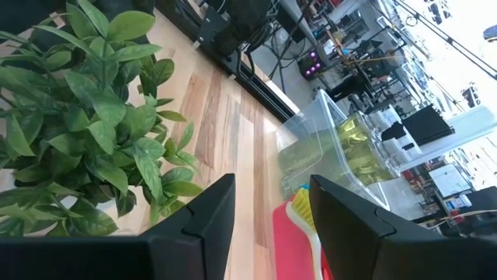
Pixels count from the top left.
The lateral move that lines the hand up with the bins at pixel (308,159) is 10.7 cm to the right.
The bins at pixel (308,159) lies ahead of the gripper tips, along the gripper axis, by 36.1 cm.
